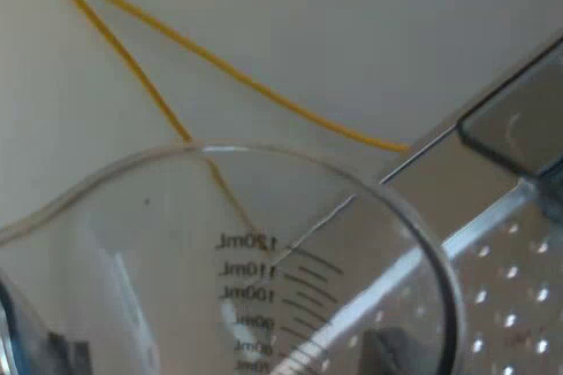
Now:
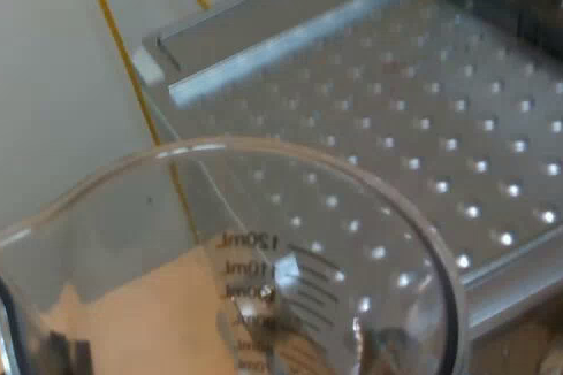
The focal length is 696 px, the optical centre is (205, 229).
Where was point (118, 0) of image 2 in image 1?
[190, 111]
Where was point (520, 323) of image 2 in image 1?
out of view
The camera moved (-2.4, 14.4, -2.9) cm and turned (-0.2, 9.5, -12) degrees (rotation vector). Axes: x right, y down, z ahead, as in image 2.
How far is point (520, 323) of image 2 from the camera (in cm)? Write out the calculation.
Same point in image 1: out of view, so can't triangulate
Depth ~ 23.1 cm
